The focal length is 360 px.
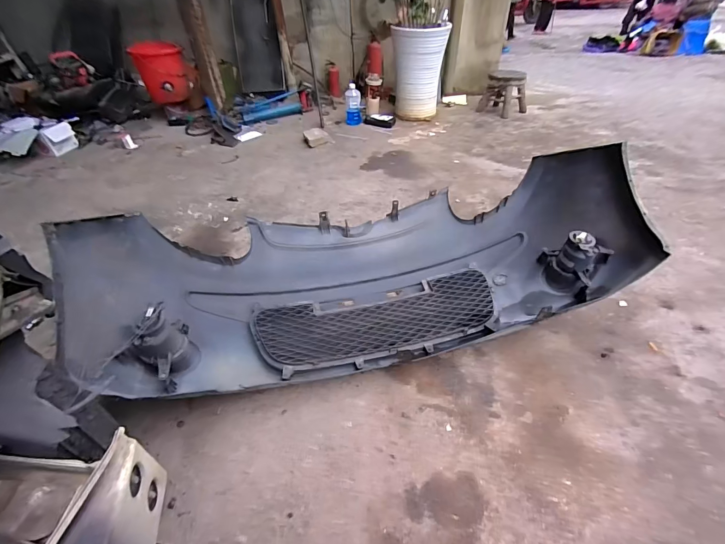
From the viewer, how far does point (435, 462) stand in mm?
879

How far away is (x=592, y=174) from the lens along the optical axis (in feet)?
3.786

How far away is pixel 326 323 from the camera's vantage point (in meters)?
1.158

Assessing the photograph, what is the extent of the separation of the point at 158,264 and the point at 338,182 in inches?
44.84

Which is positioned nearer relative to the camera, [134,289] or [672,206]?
[134,289]

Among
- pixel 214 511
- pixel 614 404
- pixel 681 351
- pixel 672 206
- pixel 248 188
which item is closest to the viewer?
pixel 214 511

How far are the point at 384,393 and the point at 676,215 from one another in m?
1.528

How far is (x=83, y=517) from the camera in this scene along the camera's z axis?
0.348m

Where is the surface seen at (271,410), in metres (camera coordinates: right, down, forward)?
(-0.255, 0.388, 1.014)

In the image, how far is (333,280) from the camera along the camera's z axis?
4.549 ft

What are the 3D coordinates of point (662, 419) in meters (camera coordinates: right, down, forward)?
(0.750, 0.370, 0.908)

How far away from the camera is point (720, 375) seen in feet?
3.280

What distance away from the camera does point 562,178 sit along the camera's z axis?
123.4 cm

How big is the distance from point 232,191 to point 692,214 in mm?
2252

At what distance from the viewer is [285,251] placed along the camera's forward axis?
132.0 cm

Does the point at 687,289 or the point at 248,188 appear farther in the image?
the point at 248,188

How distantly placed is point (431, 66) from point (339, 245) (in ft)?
6.122

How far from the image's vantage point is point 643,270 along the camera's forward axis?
0.994 meters

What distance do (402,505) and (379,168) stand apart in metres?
1.809

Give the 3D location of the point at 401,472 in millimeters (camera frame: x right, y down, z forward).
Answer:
(91, 475, 859)

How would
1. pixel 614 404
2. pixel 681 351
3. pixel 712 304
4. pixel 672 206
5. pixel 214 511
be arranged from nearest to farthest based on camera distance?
pixel 214 511
pixel 614 404
pixel 681 351
pixel 712 304
pixel 672 206

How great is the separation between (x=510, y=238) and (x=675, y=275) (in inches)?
23.85

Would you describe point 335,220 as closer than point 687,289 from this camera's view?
No
